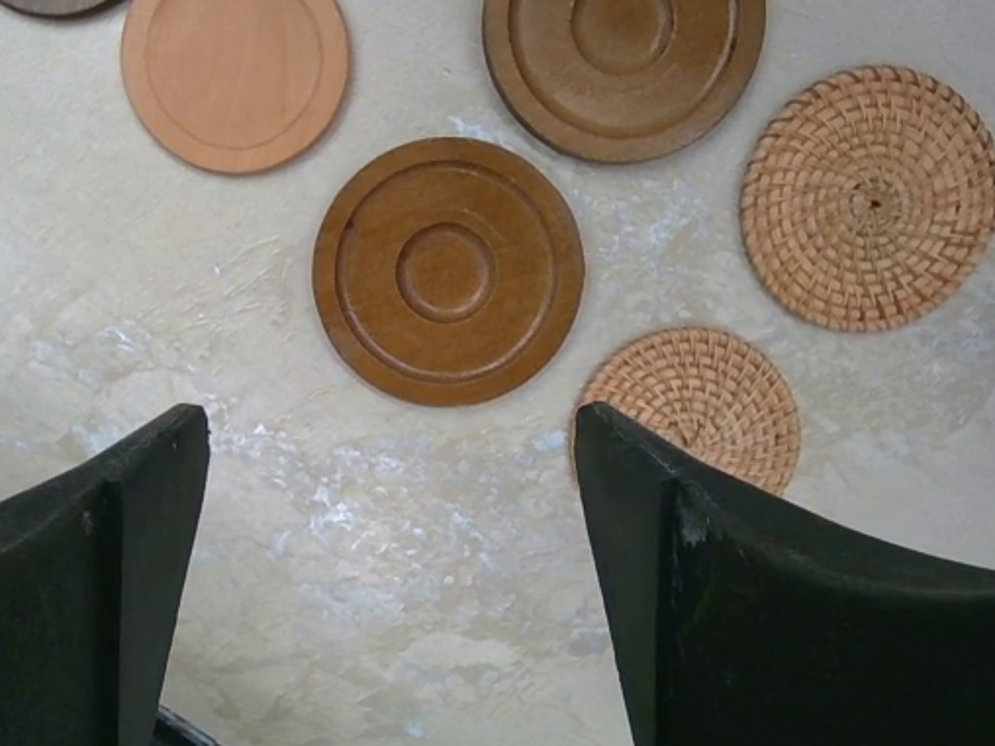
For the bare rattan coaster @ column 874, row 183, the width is eleven centimetres.
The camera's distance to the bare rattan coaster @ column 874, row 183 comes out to thirty-one centimetres.
